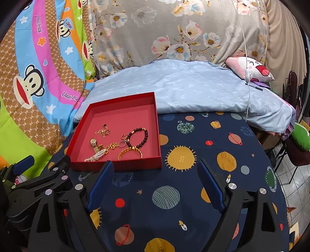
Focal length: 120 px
more distant of the planet-print cloth at x=194, y=209 / the spot at pixel x=242, y=76: The spot at pixel x=242, y=76.
the spot at pixel x=102, y=62 range from camera: 37 inches.
the spot at pixel x=186, y=100 camera range: 16 inches.
closer to viewer the spot at pixel x=193, y=87 vs the spot at pixel x=81, y=60: The spot at pixel x=193, y=87.
